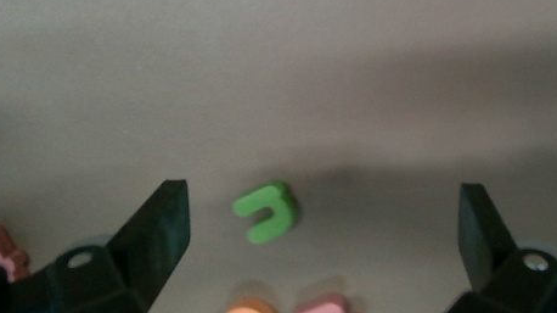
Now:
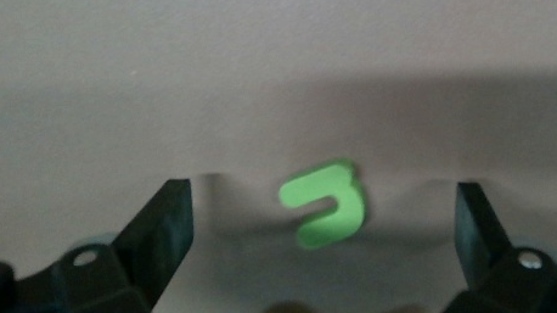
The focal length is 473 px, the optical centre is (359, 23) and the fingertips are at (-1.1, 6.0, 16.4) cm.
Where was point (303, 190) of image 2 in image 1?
[249, 204]
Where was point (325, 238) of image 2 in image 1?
[267, 234]
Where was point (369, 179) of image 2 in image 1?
[297, 193]
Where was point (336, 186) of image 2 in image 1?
[272, 200]
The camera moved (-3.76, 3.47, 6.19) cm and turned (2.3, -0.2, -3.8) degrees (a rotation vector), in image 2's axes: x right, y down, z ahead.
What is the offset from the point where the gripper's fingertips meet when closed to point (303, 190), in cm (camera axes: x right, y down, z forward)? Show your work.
Match in image 1: (249, 204)
Lens distortion: small
Without the rotation = (249, 204) rotated by (-2.3, 0.2, 3.8) degrees = (236, 218)
Parallax in x = 236 - 303 = -67 px
Pixels from centre = 236 - 359 = -123 px
Depth = (focal length * move right - pixels from centre * move ahead) / parallax = (473 * (-3.76) - (-123) * 6.19) / (-67) = (-1778.48 - (-761.37)) / (-67) = -1017.11 / (-67) = 15.2 cm
Right of the camera = (x - centre x) * depth / focal length = (303 - 359) * 15.2 / 473 = -1.8 cm
Down from the camera = (y - centre y) * depth / focal length = (190 - 23) * 15.2 / 473 = 5.4 cm
Offset = (right, down, depth) - fingertips = (-1.8, 5.4, 15.2) - (-1.1, 6.0, 16.4) = (-0.7, -0.6, -1.2) cm
Between the fingers? yes
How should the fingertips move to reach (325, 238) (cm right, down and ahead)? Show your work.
Match in image 1: (267, 234)
Lens distortion: small
Without the rotation = (267, 234) rotated by (-2.3, 0.2, 3.8) degrees = (252, 250)
Parallax in x = 252 - 325 = -73 px
Pixels from centre = 252 - 359 = -107 px
Depth = (focal length * move right - pixels from centre * move ahead) / parallax = (473 * (-3.76) - (-107) * 6.19) / (-73) = (-1778.48 - (-662.33)) / (-73) = -1116.15 / (-73) = 15.3 cm
Right of the camera = (x - centre x) * depth / focal length = (325 - 359) * 15.3 / 473 = -1.1 cm
Down from the camera = (y - centre y) * depth / focal length = (238 - 23) * 15.3 / 473 = 7.0 cm
Offset = (right, down, depth) - fingertips = (-1.1, 7.0, 15.3) - (-1.1, 6.0, 16.4) = (0.0, 1.0, -1.1) cm
Between the fingers? yes
